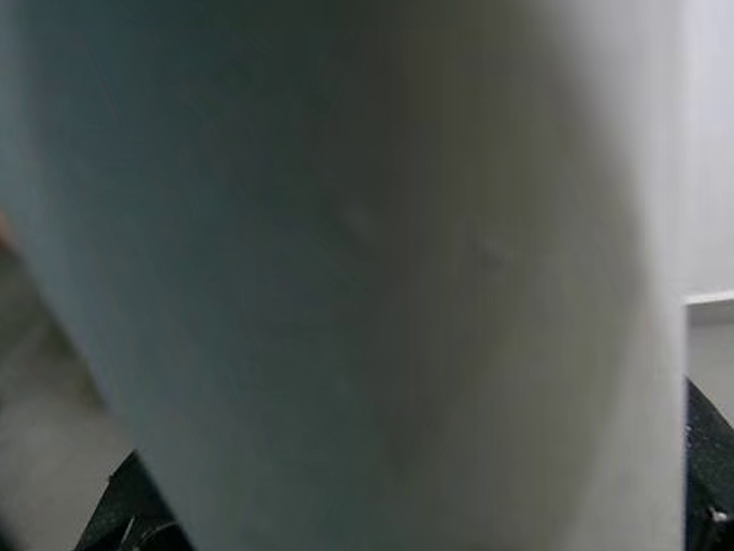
> How far off is the spot at (552, 145) from the spot at (476, 72)? Answer in inches. Number only.
0.6
> What is the distance between the spot at (704, 534) and the spot at (149, 341), measured point to point? Answer in inches. Number only.
2.4
> distance from the spot at (140, 222) to the spot at (54, 0)? Answer in inches. Number only.
1.4
> Can you tell if the spot at (111, 225) is more than 3 in away from the camera?
No
> the depth at the spot at (552, 145)? Answer in inches. Number only.
2.9
> Estimate the camera's range to the spot at (704, 534). Answer in inches. Number only.
2.4
> From the camera, how far is the spot at (149, 341)? Answer in inches. Number only.
2.5
